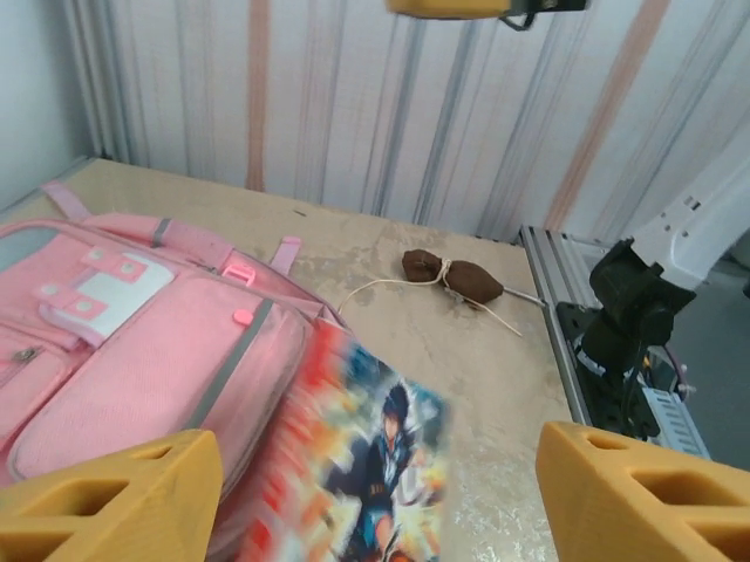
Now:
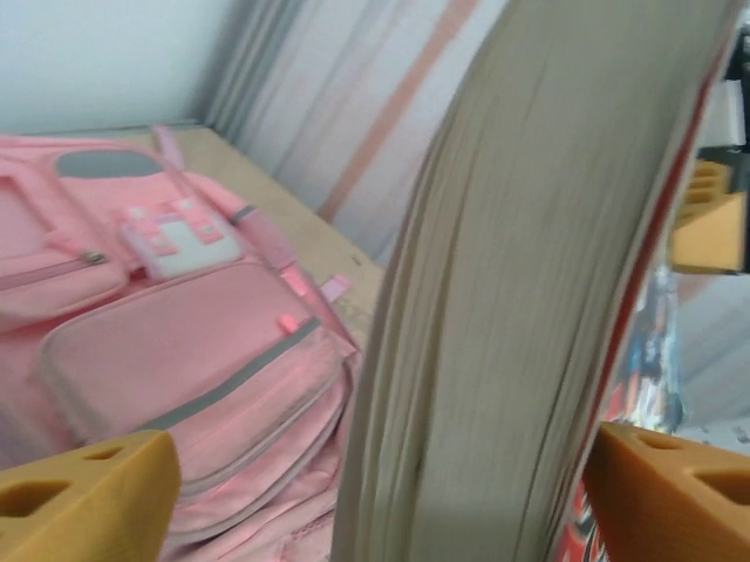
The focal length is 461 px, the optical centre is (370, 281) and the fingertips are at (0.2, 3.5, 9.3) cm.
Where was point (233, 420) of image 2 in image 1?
[224, 433]
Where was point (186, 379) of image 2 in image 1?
[164, 422]
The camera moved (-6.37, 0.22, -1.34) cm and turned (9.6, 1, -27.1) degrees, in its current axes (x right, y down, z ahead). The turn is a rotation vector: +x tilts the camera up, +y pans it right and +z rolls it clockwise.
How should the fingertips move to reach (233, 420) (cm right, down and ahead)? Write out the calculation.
Match in image 1: (224, 433)
Lens distortion: small
Without the rotation = (224, 433) rotated by (-9.6, -1, 27.1) degrees = (131, 429)
Parallax in x = 131 - 233 = -102 px
Pixels from centre = 131 - 370 = -239 px
Depth = (focal length × move right - pixels from centre × move ahead) / parallax = (461 × (-6.37) - (-239) × (-1.34)) / (-102) = (-2936.57 - 320.26) / (-102) = -3256.83 / (-102) = 31.9 cm
Right of the camera ≈ -9.6 cm
Down from the camera ≈ 9.8 cm
Offset = (right, down, depth) - fingertips = (-9.6, 9.8, 31.9) - (0.2, 3.5, 9.3) = (-9.8, 6.3, 22.6) cm
Would closing now pinch that exact spot? no
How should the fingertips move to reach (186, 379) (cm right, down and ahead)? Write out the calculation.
Match in image 1: (164, 422)
Lens distortion: small
Without the rotation = (164, 422) rotated by (-9.6, -1, 27.1) degrees = (82, 389)
Parallax in x = 82 - 186 = -104 px
Pixels from centre = 82 - 370 = -288 px
Depth = (focal length × move right - pixels from centre × move ahead) / parallax = (461 × (-6.37) - (-288) × (-1.34)) / (-104) = (-2936.57 - 385.92) / (-104) = -3322.49 / (-104) = 31.9 cm
Right of the camera ≈ -12.9 cm
Down from the camera ≈ 6.9 cm
Offset = (right, down, depth) - fingertips = (-12.9, 6.9, 31.9) - (0.2, 3.5, 9.3) = (-13.1, 3.4, 22.6) cm
Would closing now pinch that exact spot? no
